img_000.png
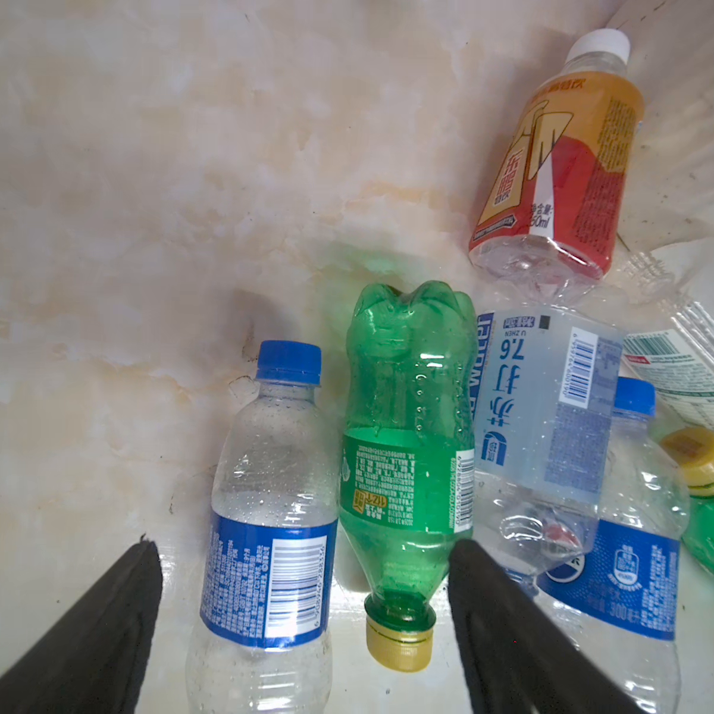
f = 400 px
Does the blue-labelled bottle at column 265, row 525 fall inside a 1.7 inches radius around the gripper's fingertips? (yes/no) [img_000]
No.

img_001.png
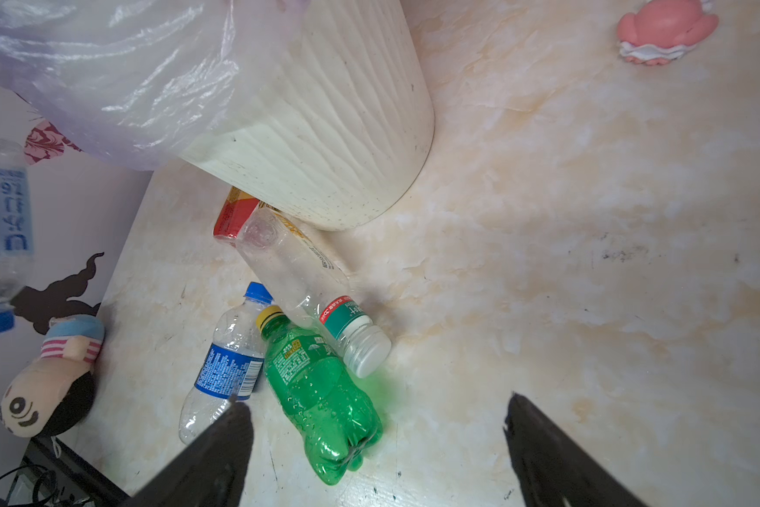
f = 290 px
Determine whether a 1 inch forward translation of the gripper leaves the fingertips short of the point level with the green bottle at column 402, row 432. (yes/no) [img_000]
Yes.

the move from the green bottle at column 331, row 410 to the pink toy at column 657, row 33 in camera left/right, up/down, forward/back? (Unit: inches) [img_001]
10.1 right, 10.9 up and 0.1 back

